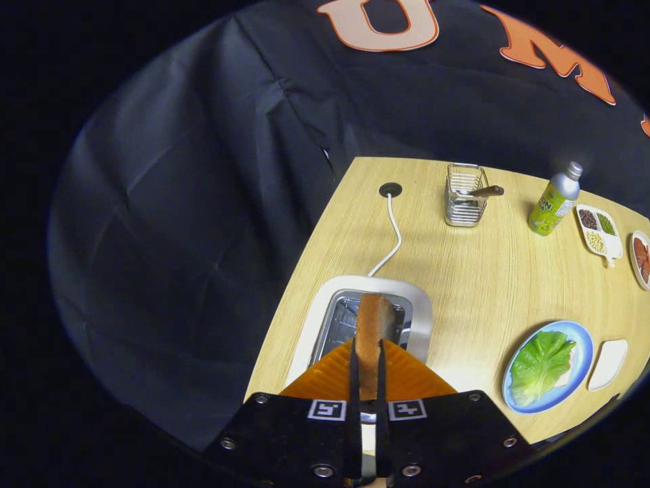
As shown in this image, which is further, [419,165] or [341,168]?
[341,168]

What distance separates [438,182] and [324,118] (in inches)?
20.90

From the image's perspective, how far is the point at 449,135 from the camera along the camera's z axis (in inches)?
21.04

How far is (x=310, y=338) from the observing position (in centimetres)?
22.1

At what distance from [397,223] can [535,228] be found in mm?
309

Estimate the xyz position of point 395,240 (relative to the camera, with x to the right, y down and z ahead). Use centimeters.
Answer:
(14.0, -0.9, 43.1)

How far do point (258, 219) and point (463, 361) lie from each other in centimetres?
80.7

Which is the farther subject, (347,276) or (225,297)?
(225,297)

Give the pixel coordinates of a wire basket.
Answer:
(464, 196)

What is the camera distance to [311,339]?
220 mm

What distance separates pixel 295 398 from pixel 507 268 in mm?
417

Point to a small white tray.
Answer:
(608, 364)

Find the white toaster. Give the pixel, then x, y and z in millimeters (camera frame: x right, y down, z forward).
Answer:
[424, 318], at (90, 80, 181)

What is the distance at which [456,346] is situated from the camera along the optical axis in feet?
0.89

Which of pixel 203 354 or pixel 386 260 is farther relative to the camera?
pixel 203 354

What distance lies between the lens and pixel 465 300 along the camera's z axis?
308 mm

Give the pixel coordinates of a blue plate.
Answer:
(580,345)

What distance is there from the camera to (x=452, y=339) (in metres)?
0.28

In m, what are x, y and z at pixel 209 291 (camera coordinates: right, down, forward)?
(-0.386, 0.169, 0.645)

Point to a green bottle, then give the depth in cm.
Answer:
[553,200], 22.3 cm

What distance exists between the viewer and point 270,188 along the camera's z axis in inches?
31.43

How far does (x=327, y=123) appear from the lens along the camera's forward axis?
2.425 ft
